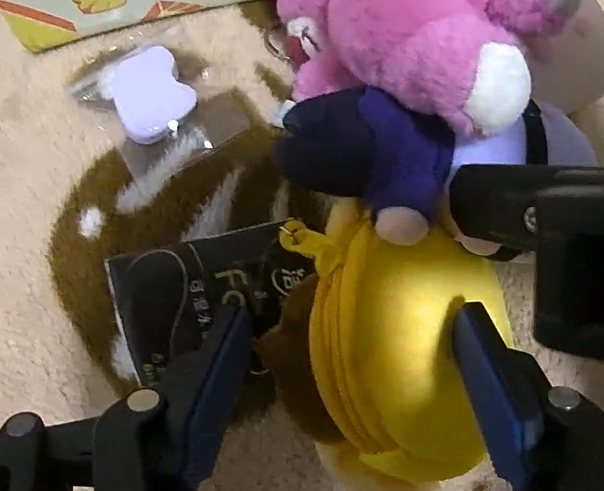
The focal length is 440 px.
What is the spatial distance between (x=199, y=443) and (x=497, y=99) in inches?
3.67

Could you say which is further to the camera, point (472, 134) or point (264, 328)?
point (264, 328)

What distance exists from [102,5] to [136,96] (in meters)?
0.051

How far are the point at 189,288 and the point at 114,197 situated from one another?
57mm

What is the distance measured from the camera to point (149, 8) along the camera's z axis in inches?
6.47

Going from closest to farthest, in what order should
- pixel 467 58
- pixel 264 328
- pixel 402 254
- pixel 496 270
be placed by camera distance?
pixel 467 58, pixel 402 254, pixel 264 328, pixel 496 270

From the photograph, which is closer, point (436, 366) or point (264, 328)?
point (436, 366)

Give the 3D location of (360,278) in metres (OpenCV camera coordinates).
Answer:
(0.014, 0.008, 0.104)

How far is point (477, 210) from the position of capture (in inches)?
3.79

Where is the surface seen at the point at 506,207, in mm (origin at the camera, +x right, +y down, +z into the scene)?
(43, -8, 86)

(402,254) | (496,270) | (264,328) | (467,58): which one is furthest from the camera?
(496,270)

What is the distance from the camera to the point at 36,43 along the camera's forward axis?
0.538 ft

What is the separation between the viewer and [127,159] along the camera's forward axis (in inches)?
6.16

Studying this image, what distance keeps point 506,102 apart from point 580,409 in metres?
0.067

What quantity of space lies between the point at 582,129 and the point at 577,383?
0.374 feet

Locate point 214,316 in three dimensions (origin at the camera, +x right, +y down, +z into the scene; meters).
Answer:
(-0.026, 0.021, 0.129)

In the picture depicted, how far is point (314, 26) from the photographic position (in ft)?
0.444

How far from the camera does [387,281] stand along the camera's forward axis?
10.5 cm

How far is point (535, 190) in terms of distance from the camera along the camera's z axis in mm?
77

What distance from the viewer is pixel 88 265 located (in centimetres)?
15.2

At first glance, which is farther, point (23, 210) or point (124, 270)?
point (23, 210)

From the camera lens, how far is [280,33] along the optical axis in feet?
0.563
